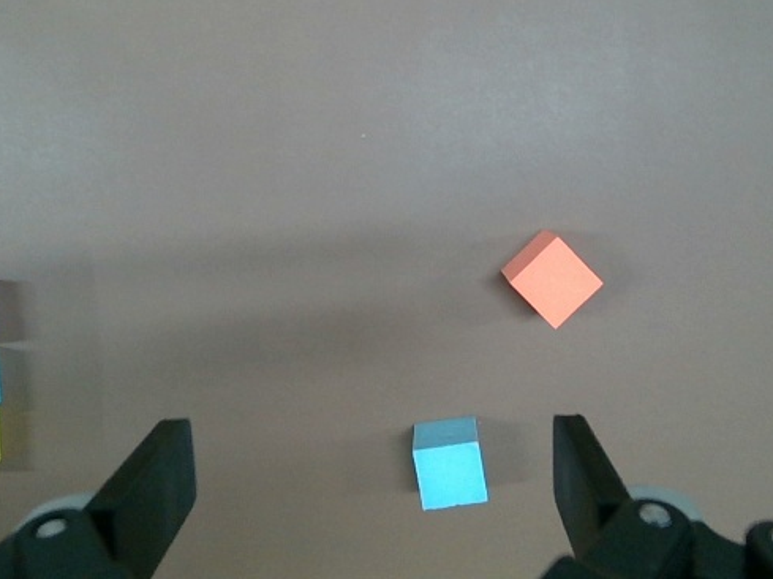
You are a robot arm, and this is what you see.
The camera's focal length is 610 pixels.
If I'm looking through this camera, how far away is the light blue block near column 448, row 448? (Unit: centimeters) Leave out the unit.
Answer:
56.1
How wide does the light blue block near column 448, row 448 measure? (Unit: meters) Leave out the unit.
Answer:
0.060
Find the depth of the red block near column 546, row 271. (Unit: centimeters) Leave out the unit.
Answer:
54.0
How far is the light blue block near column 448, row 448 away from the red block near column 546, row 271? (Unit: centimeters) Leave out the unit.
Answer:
18.7
